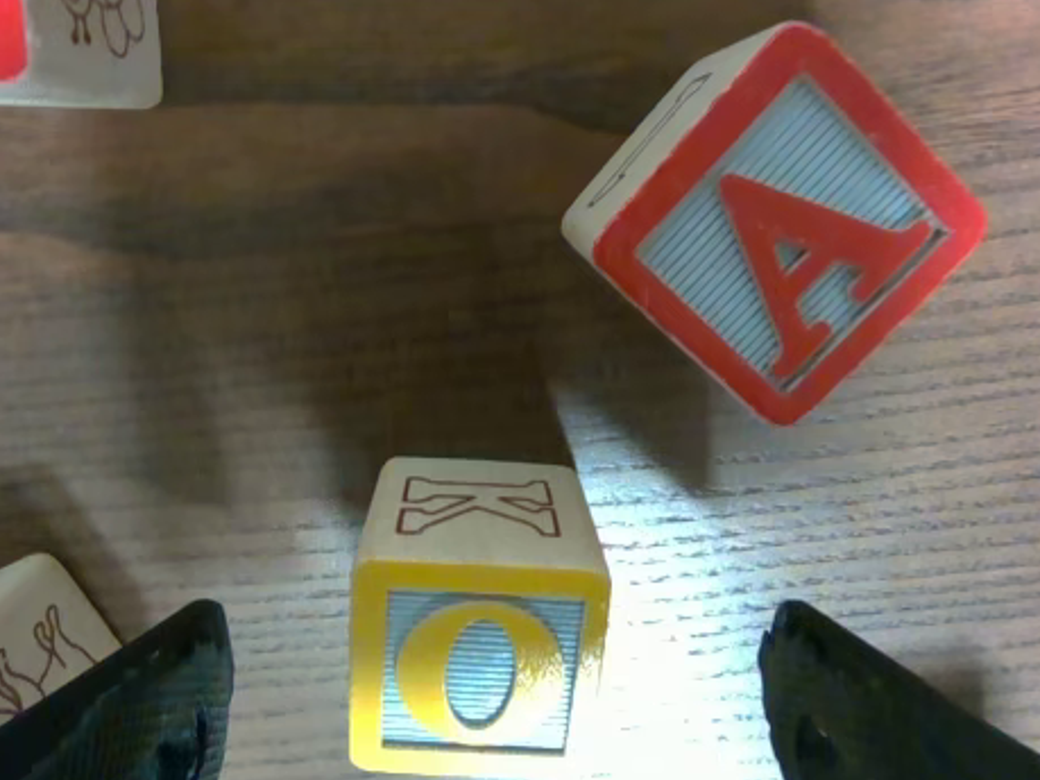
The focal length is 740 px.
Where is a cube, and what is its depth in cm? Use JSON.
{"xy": [481, 579], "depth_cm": 8.3}
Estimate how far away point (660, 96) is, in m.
0.097
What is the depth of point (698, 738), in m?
0.126
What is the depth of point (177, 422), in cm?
10.9
